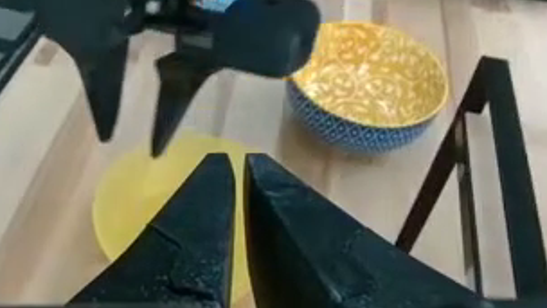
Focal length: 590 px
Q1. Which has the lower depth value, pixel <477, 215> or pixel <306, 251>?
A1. pixel <306, 251>

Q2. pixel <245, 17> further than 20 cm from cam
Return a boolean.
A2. true

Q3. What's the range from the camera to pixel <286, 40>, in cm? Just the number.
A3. 28.8

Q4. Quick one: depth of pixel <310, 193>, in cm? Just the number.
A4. 9.0

